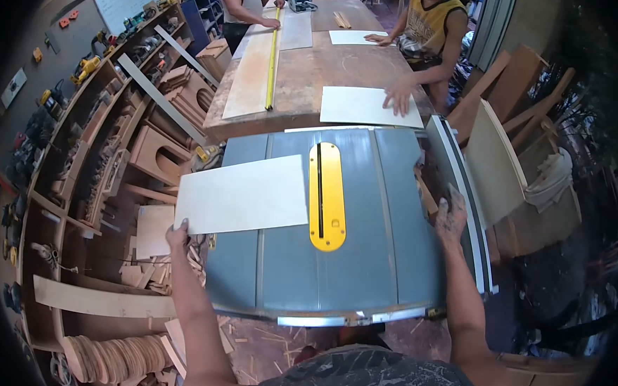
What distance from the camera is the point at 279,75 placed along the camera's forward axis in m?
0.925

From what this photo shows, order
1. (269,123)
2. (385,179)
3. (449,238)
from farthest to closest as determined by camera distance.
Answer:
(269,123)
(385,179)
(449,238)

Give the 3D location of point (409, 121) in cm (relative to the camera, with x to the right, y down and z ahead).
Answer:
(37.4, -26.9, 71.5)

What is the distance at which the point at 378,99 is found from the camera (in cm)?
78.0

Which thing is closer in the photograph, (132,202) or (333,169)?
(333,169)

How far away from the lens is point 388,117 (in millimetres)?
728

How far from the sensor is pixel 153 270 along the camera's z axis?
130.8cm

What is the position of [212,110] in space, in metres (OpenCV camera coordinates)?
(-0.433, -0.370, 0.855)

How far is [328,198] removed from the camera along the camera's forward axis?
23.85 inches

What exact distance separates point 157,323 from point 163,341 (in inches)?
10.61

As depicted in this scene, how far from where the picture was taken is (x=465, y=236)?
17.37 inches

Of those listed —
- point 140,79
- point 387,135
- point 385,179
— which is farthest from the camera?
point 140,79

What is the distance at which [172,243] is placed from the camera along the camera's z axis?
0.518 m

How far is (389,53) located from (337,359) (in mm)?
1340

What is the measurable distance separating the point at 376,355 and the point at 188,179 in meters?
0.748

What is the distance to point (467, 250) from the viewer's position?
426mm

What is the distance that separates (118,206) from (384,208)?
1.819 m

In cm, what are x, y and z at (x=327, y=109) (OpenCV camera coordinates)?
(6.9, -31.2, 77.2)

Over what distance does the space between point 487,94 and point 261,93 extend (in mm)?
1770

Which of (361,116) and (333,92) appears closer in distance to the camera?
(361,116)

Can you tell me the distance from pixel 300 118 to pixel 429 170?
2.606ft

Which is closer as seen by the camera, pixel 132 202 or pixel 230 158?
pixel 230 158

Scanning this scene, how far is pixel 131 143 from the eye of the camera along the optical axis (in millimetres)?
1266
